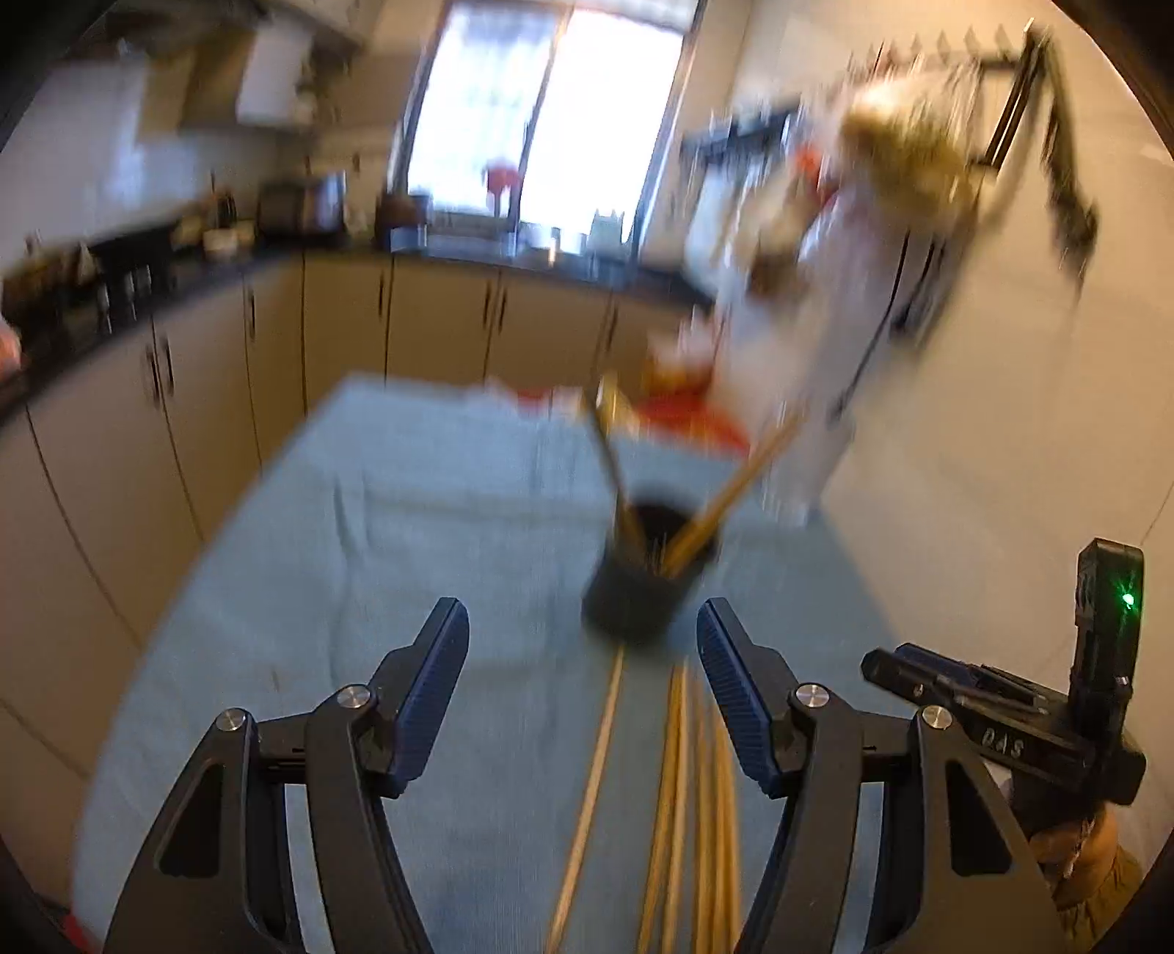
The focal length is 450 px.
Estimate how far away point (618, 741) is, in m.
0.273
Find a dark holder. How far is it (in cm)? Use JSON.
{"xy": [629, 601], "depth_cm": 31.0}
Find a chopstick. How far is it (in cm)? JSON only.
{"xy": [687, 544], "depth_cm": 31.8}
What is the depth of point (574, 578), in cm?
39.0
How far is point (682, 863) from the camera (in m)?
0.202
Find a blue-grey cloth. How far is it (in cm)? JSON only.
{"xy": [405, 498], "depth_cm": 41.4}
